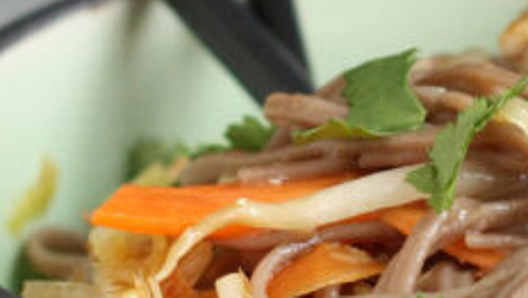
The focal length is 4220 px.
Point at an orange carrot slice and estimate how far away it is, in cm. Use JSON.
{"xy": [192, 203], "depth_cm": 46.9}
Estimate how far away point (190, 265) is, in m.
0.469
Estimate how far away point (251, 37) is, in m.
0.515
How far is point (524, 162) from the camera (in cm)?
47.0
